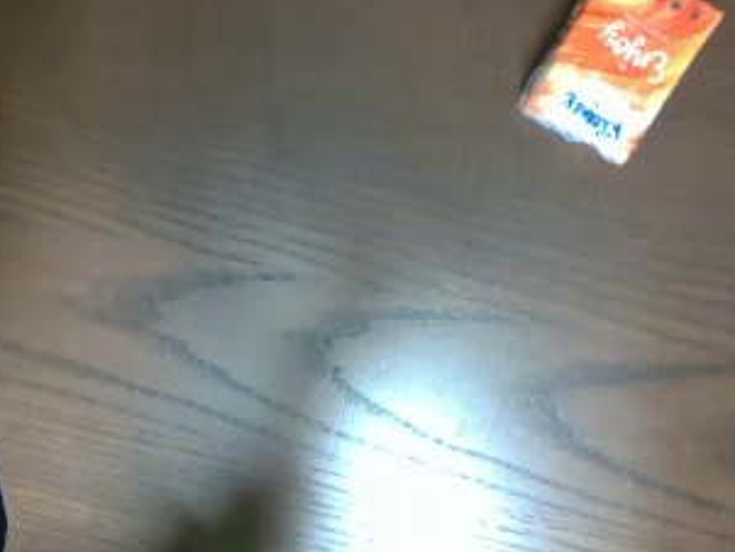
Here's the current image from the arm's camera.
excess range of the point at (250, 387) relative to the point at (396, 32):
0.05 meters
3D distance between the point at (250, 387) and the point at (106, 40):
0.18 meters
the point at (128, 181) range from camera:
0.38 meters
